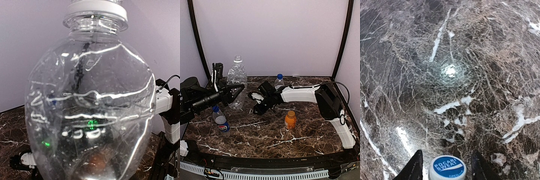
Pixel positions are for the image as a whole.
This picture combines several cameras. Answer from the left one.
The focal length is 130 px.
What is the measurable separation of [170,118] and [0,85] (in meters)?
0.707

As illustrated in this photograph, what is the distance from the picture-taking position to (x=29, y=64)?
0.621 metres

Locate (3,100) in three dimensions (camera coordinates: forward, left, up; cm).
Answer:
(56.3, 44.7, -5.1)

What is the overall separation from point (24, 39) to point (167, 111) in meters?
0.657

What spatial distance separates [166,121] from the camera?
1.170ft

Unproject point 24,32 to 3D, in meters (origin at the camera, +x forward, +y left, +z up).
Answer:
(0.520, 0.312, 0.275)

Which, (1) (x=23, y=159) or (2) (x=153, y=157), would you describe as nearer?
(1) (x=23, y=159)

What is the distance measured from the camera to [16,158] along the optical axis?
0.236 metres

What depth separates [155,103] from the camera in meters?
0.282

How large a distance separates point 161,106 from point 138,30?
577mm

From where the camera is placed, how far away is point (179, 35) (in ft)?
1.813

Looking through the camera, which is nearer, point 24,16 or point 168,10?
point 24,16

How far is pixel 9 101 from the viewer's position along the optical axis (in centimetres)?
60.0

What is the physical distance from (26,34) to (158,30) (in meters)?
0.711

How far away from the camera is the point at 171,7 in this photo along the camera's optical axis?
0.530 meters

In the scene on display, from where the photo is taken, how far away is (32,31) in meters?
0.554
